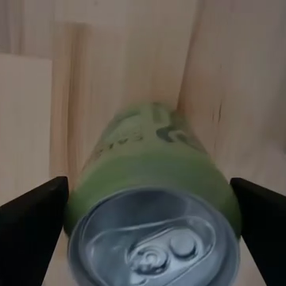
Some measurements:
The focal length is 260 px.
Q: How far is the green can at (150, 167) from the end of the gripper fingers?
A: 2.8 cm.
